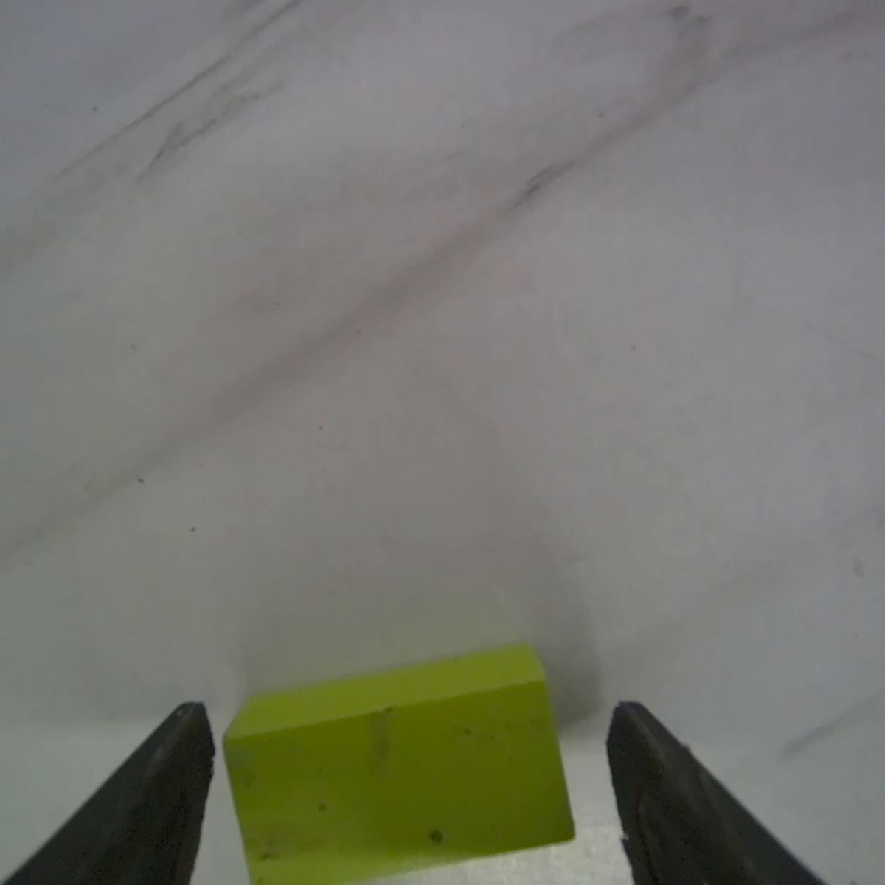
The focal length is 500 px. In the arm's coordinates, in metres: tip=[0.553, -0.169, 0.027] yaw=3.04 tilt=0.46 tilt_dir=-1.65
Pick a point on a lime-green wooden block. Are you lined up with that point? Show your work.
Lime-green wooden block: at (396, 766)
Going straight down, the gripper lands at: (399, 726)
Offset right in the image ≈ -0.001 m
Offset up in the image ≈ -0.002 m
Image right, in the arm's axes = (cos(yaw), sin(yaw)) = (cos(3.04), sin(3.04)) = (-0.995, 0.101)
Image up, in the arm's axes = (-sin(yaw), cos(yaw)) = (-0.101, -0.995)
Move = offset right * image right + offset up * image up = -0.001 * (-0.995, 0.101) + (-0.002) * (-0.101, -0.995) = (0.001, 0.002) m
New position = tip + move = (0.553, -0.169) + (0.001, 0.002) = (0.554, -0.167) m
Distance to move = sqrt(0.001^2 + 0.002^2) = 0.002 m
Lined up (within 0.02 m)? 0.002 < 0.02, so yes
